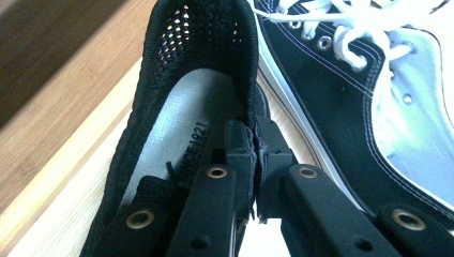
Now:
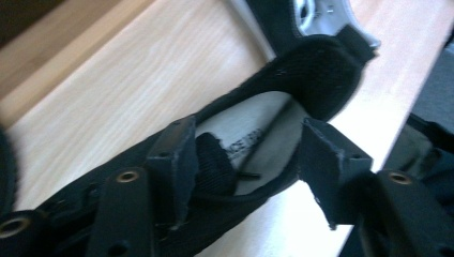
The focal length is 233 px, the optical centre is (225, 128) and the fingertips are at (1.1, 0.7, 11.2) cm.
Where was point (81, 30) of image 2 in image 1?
[76, 122]
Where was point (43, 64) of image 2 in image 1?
[31, 178]
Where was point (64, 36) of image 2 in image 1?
[56, 132]
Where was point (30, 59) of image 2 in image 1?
[16, 166]
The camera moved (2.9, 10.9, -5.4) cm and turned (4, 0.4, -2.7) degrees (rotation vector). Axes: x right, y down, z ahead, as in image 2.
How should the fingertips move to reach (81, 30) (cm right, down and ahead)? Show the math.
Match in image 1: (76, 122)
Lens distortion: small
With the camera's turn undone = (76, 122) rotated by (-4, -0.4, 2.7) degrees = (74, 131)
Parallax in y = 131 - 30 = 101 px
Pixels from centre = 131 - 128 = 3 px
Depth = (focal length * move down - pixels from centre * move ahead) / parallax = (233 * 10.9 - 3 * (-5.4)) / 101 = (2539.7 - (-16.2)) / 101 = 2555.9 / 101 = 25.3 cm
Right of the camera: about -15.8 cm
Down from the camera: about -10.8 cm
Offset = (right, down, depth) - fingertips = (-15.8, -10.8, 25.3) - (1.1, 0.7, 11.2) = (-16.9, -11.5, 14.1) cm
Is that point where the fingertips would close? no
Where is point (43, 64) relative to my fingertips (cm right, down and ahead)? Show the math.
Match in image 1: (31, 178)
Lens distortion: small
With the camera's turn undone = (31, 178) rotated by (-4, -0.4, 2.7) degrees = (22, 186)
Parallax in y = 186 - 64 = 122 px
Pixels from centre = 186 - 128 = 58 px
Depth = (focal length * move down - pixels from centre * move ahead) / parallax = (233 * 10.9 - 58 * (-5.4)) / 122 = (2539.7 - (-313.2)) / 122 = 2852.9 / 122 = 23.4 cm
Right of the camera: about -18.6 cm
Down from the camera: about -6.5 cm
Offset = (right, down, depth) - fingertips = (-18.6, -6.5, 23.4) - (1.1, 0.7, 11.2) = (-19.7, -7.2, 12.2) cm
Is that point where the fingertips would close? no
